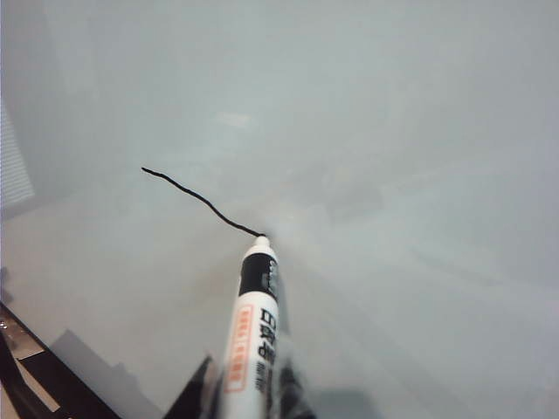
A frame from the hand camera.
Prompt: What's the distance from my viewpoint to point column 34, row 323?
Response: In this image, the depth of point column 34, row 323 is roughly 50.5 centimeters.

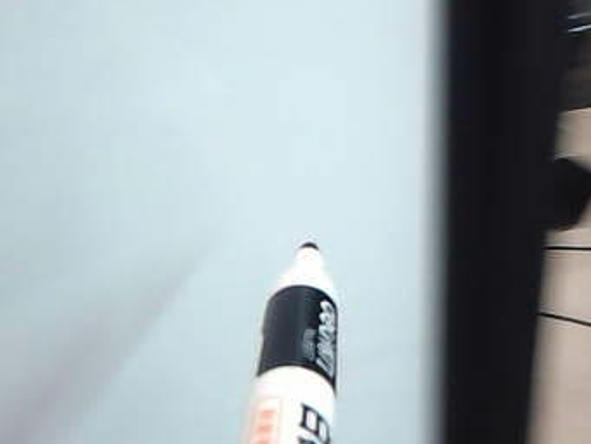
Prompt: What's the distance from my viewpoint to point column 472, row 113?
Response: In this image, the depth of point column 472, row 113 is roughly 22.1 centimeters.

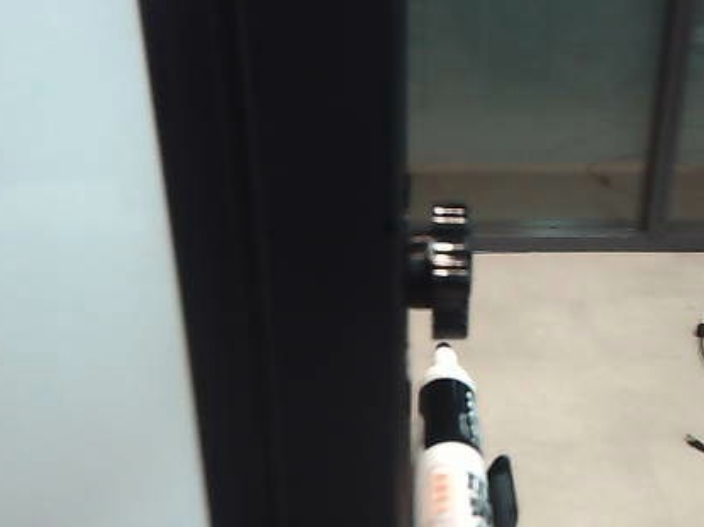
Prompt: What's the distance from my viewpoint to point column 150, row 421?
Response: In this image, the depth of point column 150, row 421 is roughly 13.9 centimeters.

